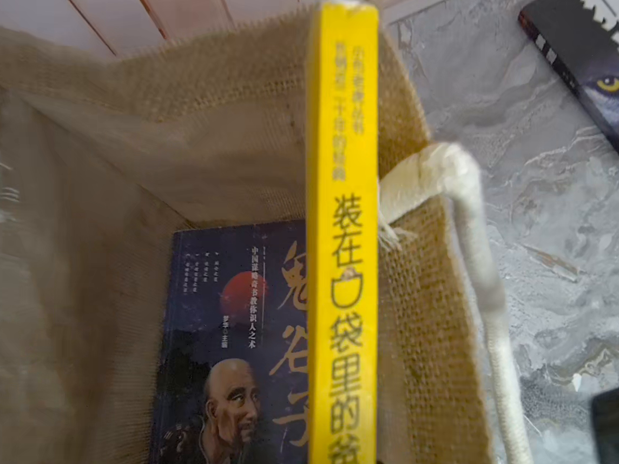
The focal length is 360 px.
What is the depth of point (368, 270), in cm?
6.2
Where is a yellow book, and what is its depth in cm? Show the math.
Location: (343, 53)
Edge pixels: (308, 294), (377, 295)
Apparent span = √((377 − 308)² + (295 − 294)²) = 69 px
Real span ≈ 1.2 cm
Distance from the camera = focal length × real span / apparent span = 360 × 1.2 / 69 = 6.3 cm
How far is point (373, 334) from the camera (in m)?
0.063
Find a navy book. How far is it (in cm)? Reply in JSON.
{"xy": [231, 399], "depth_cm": 24.9}
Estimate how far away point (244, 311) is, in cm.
26.0
